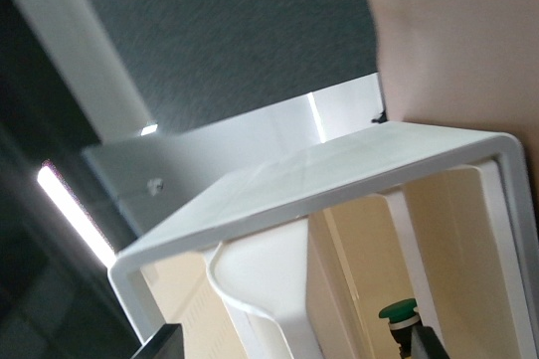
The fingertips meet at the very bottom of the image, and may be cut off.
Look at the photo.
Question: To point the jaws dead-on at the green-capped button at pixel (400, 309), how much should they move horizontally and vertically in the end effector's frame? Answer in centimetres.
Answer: right by 7.8 centimetres, down by 4.7 centimetres

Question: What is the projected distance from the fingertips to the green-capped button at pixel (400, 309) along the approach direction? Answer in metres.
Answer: 0.164 metres

